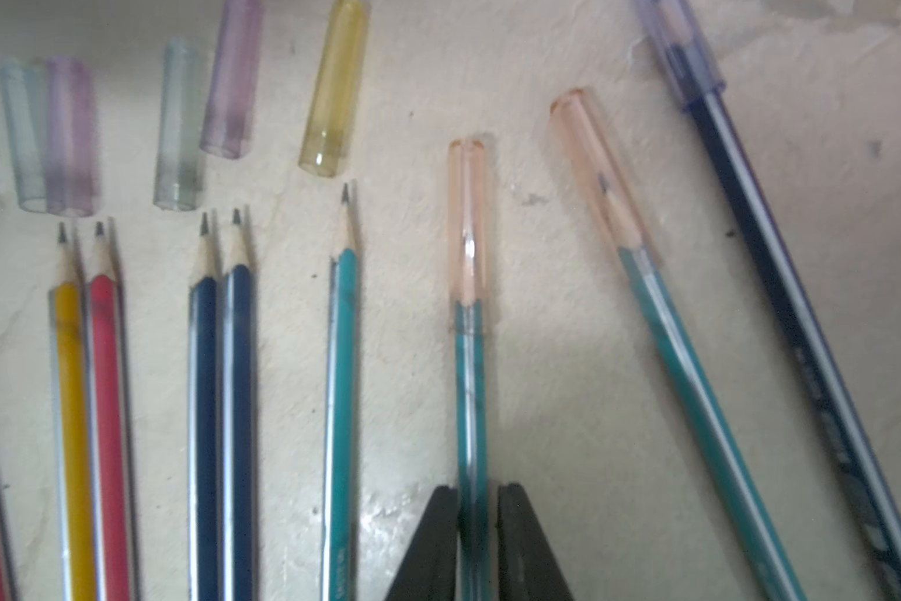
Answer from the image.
Query: Which side of the fingers is the teal pencil at <342, 265> on, and how far over, in cm?
Result: Left 4cm
Query: I need the approach-axis distance from the fingertips to the teal pencil at <342, 265>. (in cm)
Result: Approx. 4cm
